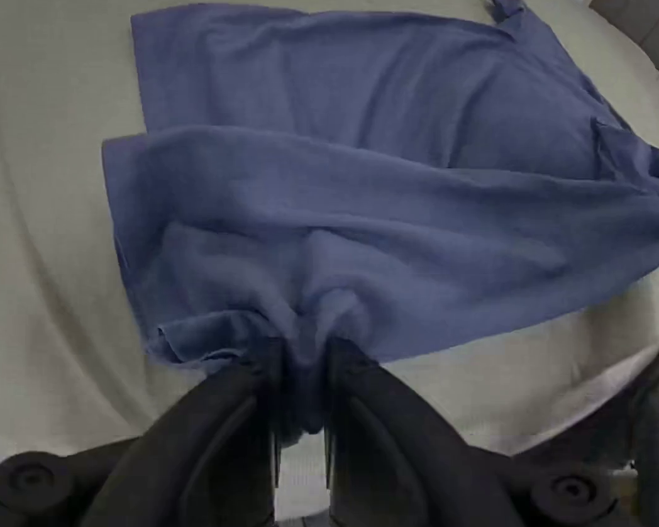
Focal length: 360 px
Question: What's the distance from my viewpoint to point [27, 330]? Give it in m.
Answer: In this image, the depth of point [27, 330] is roughly 0.127 m.

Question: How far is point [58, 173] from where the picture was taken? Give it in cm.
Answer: Relative to the camera, point [58, 173] sits at a depth of 15.7 cm.

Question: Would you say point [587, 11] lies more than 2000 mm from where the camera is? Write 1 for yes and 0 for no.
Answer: 0

